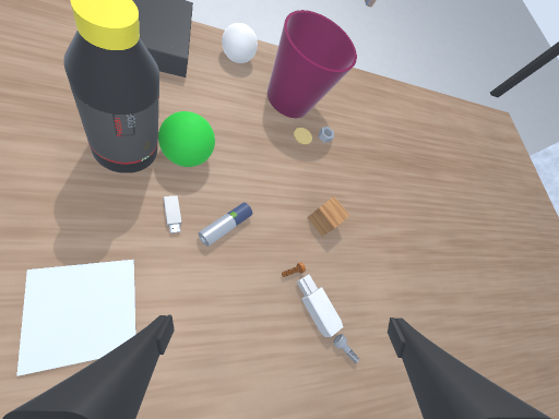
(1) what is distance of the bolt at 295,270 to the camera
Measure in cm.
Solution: 26.4
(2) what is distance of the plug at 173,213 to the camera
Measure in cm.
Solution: 24.4
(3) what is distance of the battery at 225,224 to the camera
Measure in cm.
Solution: 24.9
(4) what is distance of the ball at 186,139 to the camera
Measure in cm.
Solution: 23.4
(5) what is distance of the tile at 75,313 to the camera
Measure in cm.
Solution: 19.8
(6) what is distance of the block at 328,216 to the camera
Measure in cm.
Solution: 27.9
